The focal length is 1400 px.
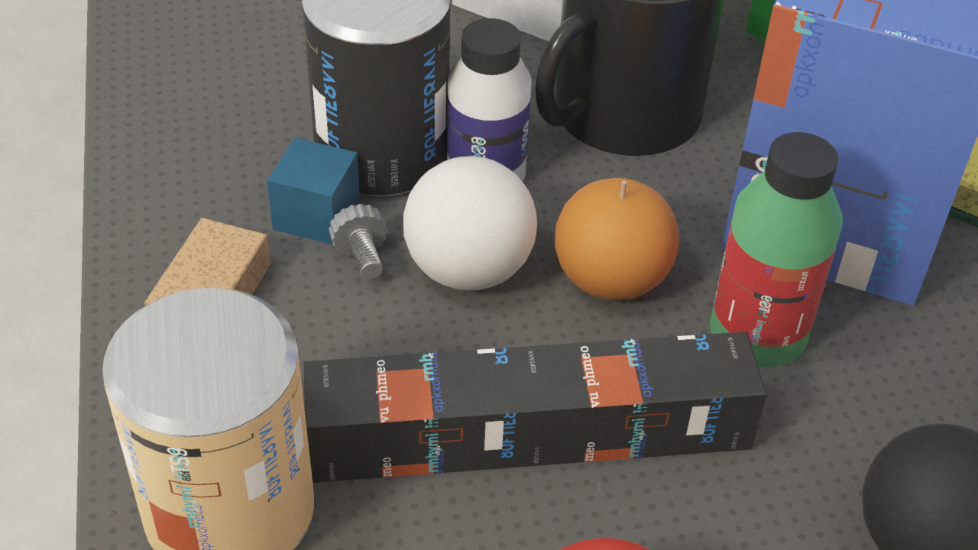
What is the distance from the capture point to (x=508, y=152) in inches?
29.04

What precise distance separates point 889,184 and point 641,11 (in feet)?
0.502

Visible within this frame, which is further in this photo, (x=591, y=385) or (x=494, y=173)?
(x=494, y=173)

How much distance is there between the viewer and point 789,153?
0.612m

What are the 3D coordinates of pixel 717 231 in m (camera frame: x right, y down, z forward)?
(0.121, -0.023, 0.744)

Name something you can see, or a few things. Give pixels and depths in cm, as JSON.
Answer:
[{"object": "bottle", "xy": [780, 250], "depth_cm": 62.3}]

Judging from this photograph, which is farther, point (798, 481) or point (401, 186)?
point (401, 186)

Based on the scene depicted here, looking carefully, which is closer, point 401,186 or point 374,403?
point 374,403

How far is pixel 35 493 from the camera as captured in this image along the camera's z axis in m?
1.539

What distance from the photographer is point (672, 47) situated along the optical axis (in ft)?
2.398

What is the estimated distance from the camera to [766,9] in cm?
84.4

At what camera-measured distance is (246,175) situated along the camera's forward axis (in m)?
0.764

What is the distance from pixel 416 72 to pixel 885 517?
308 millimetres

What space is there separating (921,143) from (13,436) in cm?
122.8

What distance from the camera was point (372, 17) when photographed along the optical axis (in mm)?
683

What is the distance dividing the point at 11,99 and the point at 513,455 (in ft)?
5.138

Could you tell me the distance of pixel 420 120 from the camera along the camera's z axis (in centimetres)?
72.1

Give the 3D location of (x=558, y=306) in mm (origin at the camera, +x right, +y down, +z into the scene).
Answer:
(35, 16, 704)
